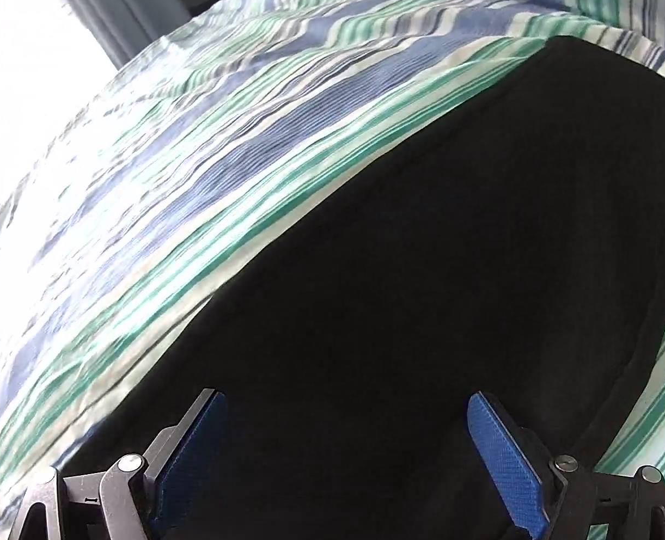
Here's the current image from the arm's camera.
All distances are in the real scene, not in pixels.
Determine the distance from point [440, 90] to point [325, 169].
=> 91 millimetres
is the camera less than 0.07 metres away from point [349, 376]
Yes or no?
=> no
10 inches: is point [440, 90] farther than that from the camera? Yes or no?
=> no
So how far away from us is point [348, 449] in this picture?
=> 99 millimetres
